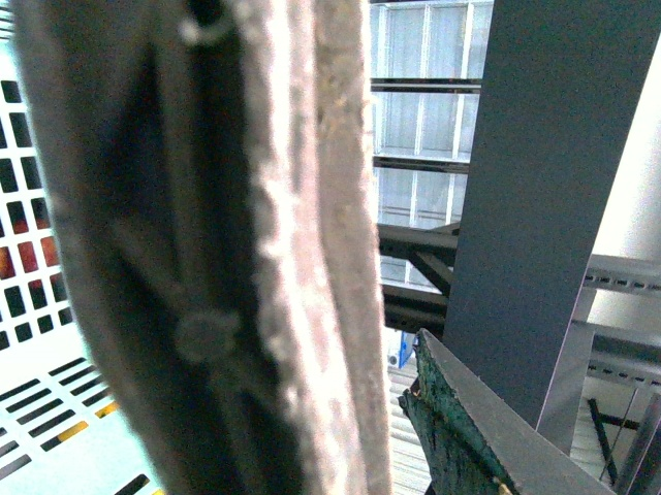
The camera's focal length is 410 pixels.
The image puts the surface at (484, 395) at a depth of 7.5 centimetres.
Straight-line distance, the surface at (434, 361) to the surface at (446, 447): 1.6 centimetres.
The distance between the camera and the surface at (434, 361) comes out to 8.4 centimetres.
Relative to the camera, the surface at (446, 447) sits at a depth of 8.0 centimetres.
